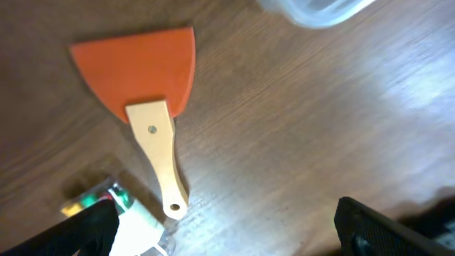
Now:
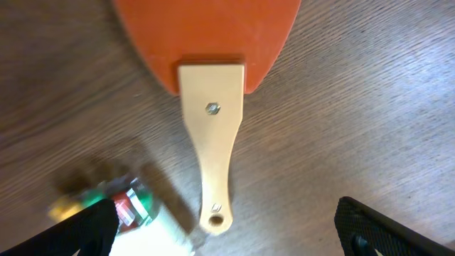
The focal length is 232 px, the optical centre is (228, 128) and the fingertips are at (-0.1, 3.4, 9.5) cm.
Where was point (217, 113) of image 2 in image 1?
[156, 132]
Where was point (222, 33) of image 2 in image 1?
[148, 84]
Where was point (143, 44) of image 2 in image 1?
[103, 96]
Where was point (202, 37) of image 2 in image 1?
[137, 88]
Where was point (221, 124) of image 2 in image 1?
[160, 139]
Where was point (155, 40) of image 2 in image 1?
[109, 93]
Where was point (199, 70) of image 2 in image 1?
[138, 107]
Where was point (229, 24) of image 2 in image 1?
[152, 78]
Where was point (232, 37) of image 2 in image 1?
[155, 85]
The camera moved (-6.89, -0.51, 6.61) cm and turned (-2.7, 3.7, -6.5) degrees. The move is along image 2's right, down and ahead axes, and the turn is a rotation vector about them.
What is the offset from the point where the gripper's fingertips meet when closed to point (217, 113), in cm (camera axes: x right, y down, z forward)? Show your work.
In image 1: (156, 132)
Lens distortion: small
Without the rotation = (156, 132) rotated by (2.7, -3.7, 6.5) degrees = (140, 112)
Disparity in x = 140 - 217 = -77 px
Pixels from centre = 140 - 228 = -88 px
Depth = (focal length × move right - pixels from centre × move ahead) / disparity = (232 × (-6.89) - (-88) × 6.61) / (-77) = (-1598.48 - (-581.68)) / (-77) = -1016.8 / (-77) = 13.2 cm
Right of the camera = (x - centre x) × depth / focal length = (217 - 228) × 13.2 / 232 = -0.6 cm
Down from the camera = (y - centre y) × depth / focal length = (113 - 128) × 13.2 / 232 = -0.9 cm
Offset = (right, down, depth) - fingertips = (-0.6, -0.9, 13.2) - (-0.1, 3.4, 9.5) = (-0.5, -4.3, 3.7) cm
Would the fingertips close on that exact spot? no
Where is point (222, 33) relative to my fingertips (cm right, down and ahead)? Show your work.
In image 1: (148, 84)
Lens distortion: small
Without the rotation = (148, 84) rotated by (2.7, -3.7, 6.5) degrees = (136, 61)
Disparity in x = 136 - 222 = -86 px
Pixels from centre = 136 - 228 = -92 px
Depth = (focal length × move right - pixels from centre × move ahead) / disparity = (232 × (-6.89) - (-92) × 6.61) / (-86) = (-1598.48 - (-608.12)) / (-86) = -990.36 / (-86) = 11.5 cm
Right of the camera = (x - centre x) × depth / focal length = (222 - 228) × 11.5 / 232 = -0.3 cm
Down from the camera = (y - centre y) × depth / focal length = (33 - 128) × 11.5 / 232 = -4.7 cm
Offset = (right, down, depth) - fingertips = (-0.3, -4.7, 11.5) - (-0.1, 3.4, 9.5) = (-0.2, -8.1, 2.0) cm
Would the fingertips close on that exact spot? no
